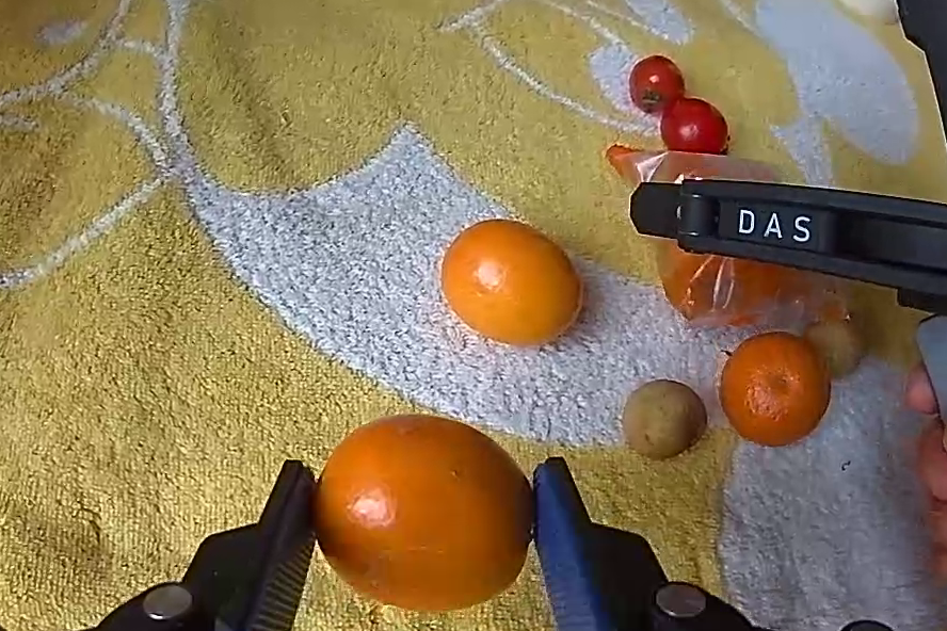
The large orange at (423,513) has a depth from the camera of 10.4 cm.
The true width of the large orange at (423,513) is 3.9 cm.
